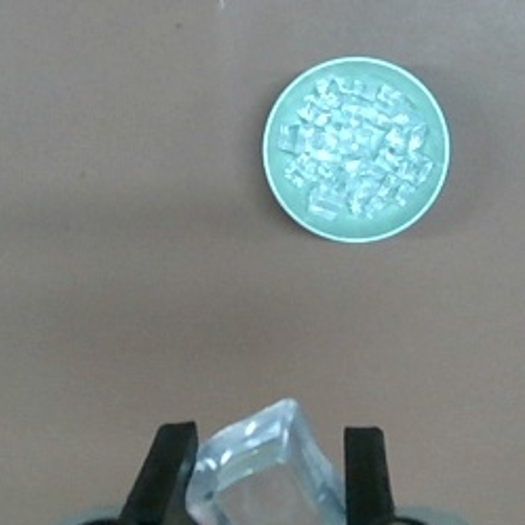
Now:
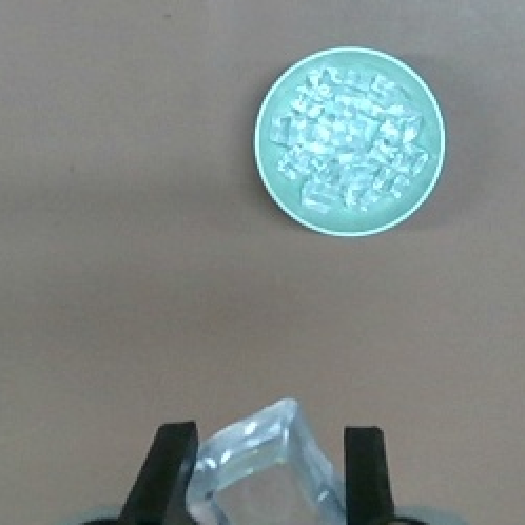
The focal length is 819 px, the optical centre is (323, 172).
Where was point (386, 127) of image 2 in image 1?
[392, 136]
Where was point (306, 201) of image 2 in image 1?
[313, 207]
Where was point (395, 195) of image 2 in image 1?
[400, 202]
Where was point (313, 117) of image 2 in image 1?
[319, 125]
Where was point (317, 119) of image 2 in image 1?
[324, 127]
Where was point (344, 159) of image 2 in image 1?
[350, 166]
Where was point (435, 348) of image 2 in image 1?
[437, 354]
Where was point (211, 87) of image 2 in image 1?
[220, 95]
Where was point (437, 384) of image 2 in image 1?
[439, 389]
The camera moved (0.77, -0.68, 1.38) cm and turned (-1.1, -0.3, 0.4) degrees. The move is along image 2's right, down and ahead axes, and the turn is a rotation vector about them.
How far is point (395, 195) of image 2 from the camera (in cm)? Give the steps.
In image 1: (400, 202)
Lens distortion: small
Without the rotation = (400, 202) rotated by (1.1, 0.3, -0.4) degrees = (404, 186)
Shift in x = 404 - 395 = 9 px, too small to triangulate
Depth ≈ 60.1 cm
